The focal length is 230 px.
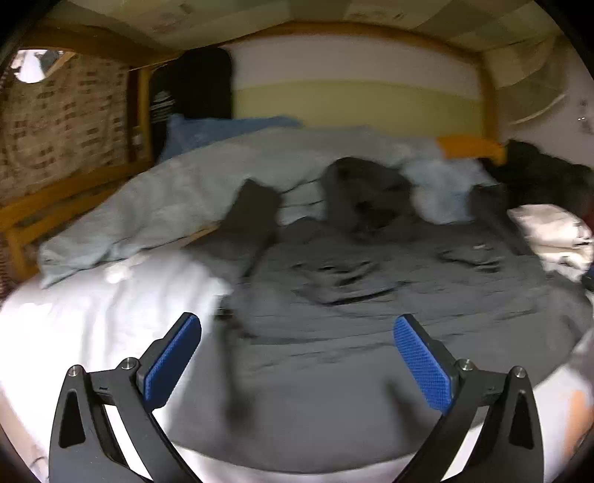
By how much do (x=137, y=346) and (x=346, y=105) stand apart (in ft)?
3.912

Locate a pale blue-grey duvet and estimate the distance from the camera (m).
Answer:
(167,208), 0.573 m

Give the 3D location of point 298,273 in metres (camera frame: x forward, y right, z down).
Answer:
(0.342, 0.004, 0.038)

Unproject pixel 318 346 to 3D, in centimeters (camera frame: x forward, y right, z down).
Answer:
(20.9, 2.3, 9.7)

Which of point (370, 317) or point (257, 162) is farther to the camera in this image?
point (257, 162)

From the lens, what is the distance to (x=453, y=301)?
25.5cm

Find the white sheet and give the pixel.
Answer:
(81, 316)

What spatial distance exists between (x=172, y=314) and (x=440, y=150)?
1032 mm

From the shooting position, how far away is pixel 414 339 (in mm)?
84

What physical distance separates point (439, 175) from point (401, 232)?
0.342 m

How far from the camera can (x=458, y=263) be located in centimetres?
32.8

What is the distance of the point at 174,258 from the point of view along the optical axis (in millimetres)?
442

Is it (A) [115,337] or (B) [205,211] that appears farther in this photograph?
(B) [205,211]

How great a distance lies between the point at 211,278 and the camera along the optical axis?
367 millimetres

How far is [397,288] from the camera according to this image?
0.975ft

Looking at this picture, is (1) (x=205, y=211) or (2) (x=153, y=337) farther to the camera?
(1) (x=205, y=211)

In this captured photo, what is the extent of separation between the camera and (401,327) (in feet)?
0.328

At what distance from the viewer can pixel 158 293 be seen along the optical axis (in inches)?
12.58

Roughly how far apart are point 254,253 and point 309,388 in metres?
0.278

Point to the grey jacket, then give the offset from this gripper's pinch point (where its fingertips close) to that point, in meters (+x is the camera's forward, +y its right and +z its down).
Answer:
(371, 297), offset (0.160, 0.102, 0.032)
